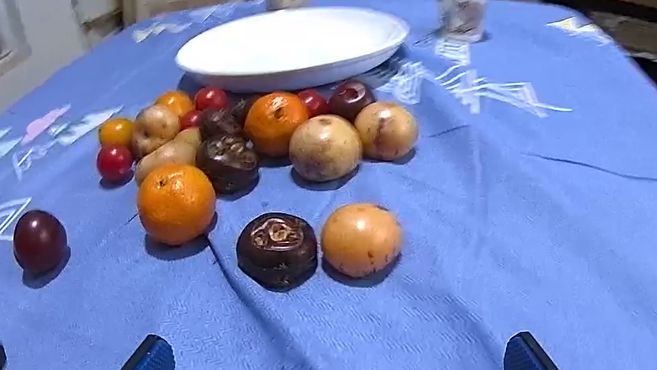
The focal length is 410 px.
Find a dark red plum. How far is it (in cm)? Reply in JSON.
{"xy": [39, 242], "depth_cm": 20.3}
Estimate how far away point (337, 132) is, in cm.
25.5
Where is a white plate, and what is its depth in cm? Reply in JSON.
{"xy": [295, 47], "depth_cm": 47.1}
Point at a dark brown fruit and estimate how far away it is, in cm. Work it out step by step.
Position in the image: (277, 249)
Opposite edges: (235, 251), (317, 251)
Size in the image = 317 - 235 = 82 px
Real size ≈ 4.1 cm
Depth = focal length * real size / size in the image = 410 * 4.1 / 82 = 20.5 cm
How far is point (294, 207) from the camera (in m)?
0.253
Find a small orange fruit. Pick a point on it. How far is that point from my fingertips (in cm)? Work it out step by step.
Where the fingertips would meet: pixel (344, 335), depth ≈ 12.9 cm
Small orange fruit: pixel (362, 239), depth ≈ 19.5 cm
Forward = object depth - fingertip depth = 19.5 - 12.9 = 6.6 cm
Right of the fingertips ≈ 0.9 cm
Down from the fingertips ≈ -2.8 cm
Distance = sqrt(forward^2 + right^2 + down^2) = sqrt(6.6^2 + 0.9^2 + (-2.8)^2) = 7.2 cm
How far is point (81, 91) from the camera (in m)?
0.474
